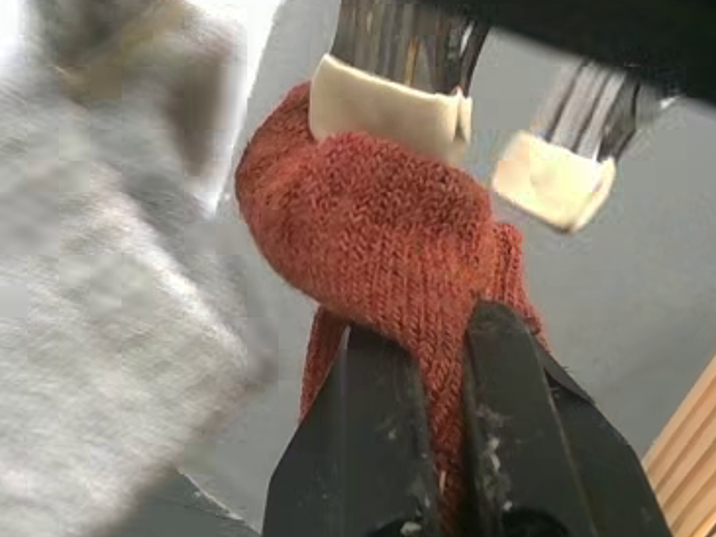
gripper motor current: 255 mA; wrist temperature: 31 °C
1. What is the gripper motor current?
255 mA
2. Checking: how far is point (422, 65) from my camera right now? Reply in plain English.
The z-distance from the camera to point (422, 65) is 8.9 cm.
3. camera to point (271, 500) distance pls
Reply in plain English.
The z-distance from the camera to point (271, 500) is 6.9 cm.
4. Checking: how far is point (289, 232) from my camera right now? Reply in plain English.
The range from the camera to point (289, 232) is 8.8 cm.
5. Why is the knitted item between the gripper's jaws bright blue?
It isn't blue; the knitted item is rust red.
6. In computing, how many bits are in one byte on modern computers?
A byte has eight bits on modern computers.
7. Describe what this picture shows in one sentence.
A dark gripper pinches a rust-red knitted item above a grey surface, with pale fuzzy fabric on the left and shiny metallic objects with cream-coloured ends at the top.
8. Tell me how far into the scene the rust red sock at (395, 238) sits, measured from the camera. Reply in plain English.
The range from the camera to the rust red sock at (395, 238) is 8.5 cm.
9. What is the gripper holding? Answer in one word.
Fabric
